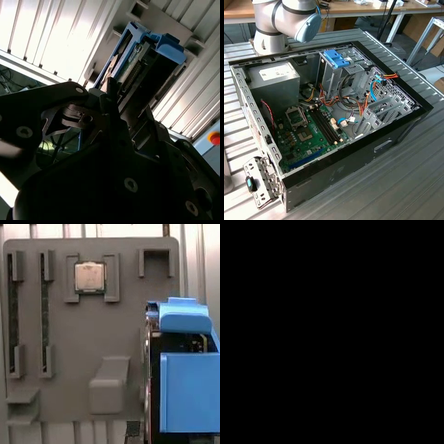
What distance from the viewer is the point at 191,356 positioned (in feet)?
0.378

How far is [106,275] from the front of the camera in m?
0.439

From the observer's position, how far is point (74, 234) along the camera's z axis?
0.454 m

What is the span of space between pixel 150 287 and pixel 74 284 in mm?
89

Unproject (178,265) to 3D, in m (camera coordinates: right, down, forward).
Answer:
(0.082, -0.081, 0.444)

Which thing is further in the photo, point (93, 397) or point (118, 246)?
point (118, 246)

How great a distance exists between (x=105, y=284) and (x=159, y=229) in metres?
0.093

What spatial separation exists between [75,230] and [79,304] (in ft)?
0.292

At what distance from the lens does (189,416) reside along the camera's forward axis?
0.117 meters

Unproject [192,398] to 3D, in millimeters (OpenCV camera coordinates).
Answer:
(25, 19, 116)

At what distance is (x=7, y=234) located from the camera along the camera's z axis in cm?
46.2

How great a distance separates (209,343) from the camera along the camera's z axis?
124mm

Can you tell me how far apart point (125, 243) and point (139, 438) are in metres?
0.336

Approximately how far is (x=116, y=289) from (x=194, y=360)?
13.02 inches

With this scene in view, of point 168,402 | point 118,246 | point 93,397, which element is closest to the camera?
point 168,402

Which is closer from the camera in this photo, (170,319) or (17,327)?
(170,319)

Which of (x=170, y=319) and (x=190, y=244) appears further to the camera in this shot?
(x=190, y=244)

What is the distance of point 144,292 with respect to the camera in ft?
1.468

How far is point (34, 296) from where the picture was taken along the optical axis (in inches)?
18.04

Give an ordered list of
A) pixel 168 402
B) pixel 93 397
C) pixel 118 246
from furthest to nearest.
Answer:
pixel 118 246 > pixel 93 397 > pixel 168 402

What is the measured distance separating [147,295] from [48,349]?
129 mm

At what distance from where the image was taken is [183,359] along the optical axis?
0.115 m

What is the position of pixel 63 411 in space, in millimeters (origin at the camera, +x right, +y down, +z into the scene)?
(-54, 92, 478)
